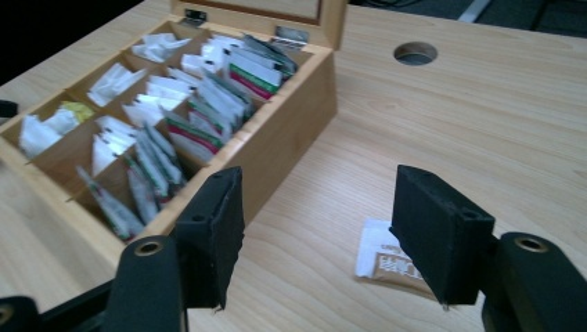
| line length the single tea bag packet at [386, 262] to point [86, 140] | 26.7 centimeters. |
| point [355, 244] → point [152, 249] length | 18.5 centimeters. |
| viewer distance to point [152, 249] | 6.8 centimeters. |
